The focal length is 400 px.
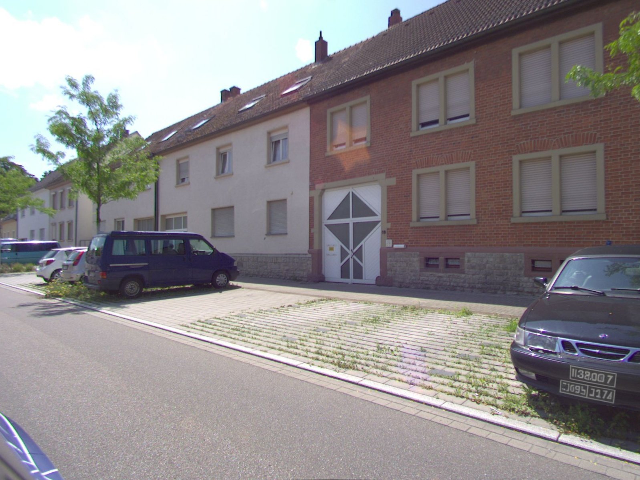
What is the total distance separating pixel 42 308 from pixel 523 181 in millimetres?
12906

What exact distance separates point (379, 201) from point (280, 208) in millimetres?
5268

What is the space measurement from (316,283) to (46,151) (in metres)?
10.1

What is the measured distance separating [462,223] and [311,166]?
686 cm

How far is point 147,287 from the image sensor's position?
479 inches

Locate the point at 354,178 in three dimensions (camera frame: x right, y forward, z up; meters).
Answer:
(1.28, 14.63, 2.20)

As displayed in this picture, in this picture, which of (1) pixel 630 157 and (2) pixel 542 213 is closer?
(1) pixel 630 157

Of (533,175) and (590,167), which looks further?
(533,175)

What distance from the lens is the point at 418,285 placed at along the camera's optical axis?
12.7 metres

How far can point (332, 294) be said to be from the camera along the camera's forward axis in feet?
38.4

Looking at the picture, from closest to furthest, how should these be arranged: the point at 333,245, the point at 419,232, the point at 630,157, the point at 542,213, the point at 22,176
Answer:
the point at 630,157
the point at 542,213
the point at 419,232
the point at 333,245
the point at 22,176

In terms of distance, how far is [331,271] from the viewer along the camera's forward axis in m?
15.6

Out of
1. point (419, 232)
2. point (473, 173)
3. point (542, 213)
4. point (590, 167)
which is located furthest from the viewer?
point (419, 232)

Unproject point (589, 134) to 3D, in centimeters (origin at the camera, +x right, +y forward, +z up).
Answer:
(661, 955, 251)

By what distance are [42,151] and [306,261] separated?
9794 mm

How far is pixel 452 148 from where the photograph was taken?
12.0 m

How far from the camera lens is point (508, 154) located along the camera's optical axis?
1087cm

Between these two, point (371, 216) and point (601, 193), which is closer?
point (601, 193)

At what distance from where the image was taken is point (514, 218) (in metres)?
10.7

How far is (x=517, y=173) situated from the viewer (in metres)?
10.7

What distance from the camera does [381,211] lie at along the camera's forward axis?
45.2ft

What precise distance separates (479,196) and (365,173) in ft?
14.0

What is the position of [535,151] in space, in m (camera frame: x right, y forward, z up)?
(5.72, 10.43, 2.29)
